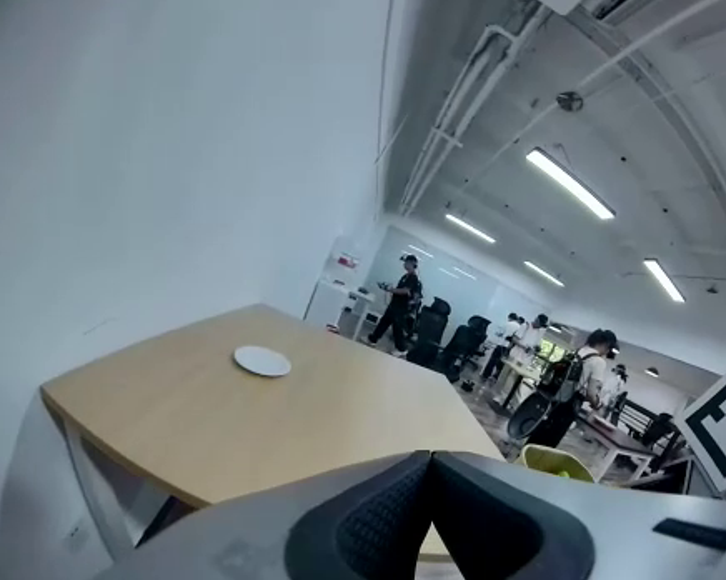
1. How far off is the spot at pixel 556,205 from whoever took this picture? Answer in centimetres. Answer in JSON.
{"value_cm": 346.1}
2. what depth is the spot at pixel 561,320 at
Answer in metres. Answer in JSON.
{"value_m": 4.123}
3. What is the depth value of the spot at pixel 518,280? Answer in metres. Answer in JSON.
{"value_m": 4.473}
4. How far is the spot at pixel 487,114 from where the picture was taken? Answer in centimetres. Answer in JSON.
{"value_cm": 270.7}
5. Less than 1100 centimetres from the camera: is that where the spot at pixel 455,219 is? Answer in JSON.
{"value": true}
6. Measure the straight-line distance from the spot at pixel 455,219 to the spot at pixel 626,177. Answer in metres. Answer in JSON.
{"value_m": 3.059}
